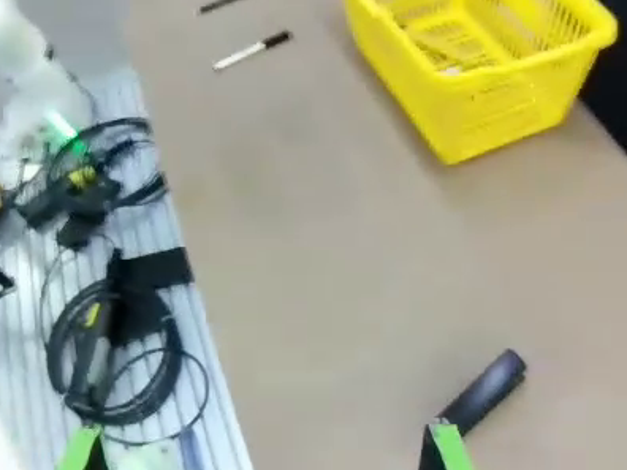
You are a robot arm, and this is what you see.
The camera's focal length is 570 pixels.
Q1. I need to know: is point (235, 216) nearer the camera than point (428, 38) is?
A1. yes

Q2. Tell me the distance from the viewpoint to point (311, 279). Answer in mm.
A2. 675

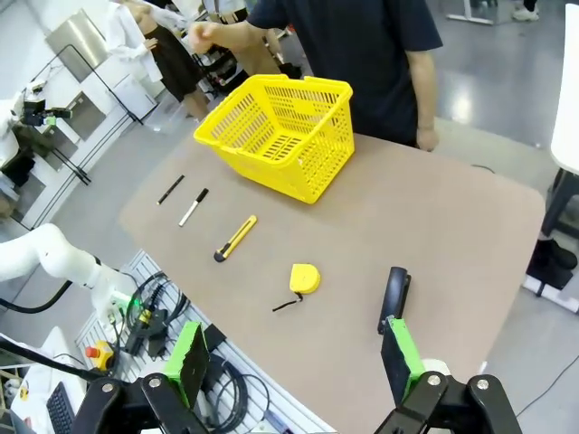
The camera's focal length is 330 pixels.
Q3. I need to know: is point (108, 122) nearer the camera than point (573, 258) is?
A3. no

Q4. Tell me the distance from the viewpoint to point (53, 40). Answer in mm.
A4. 2689

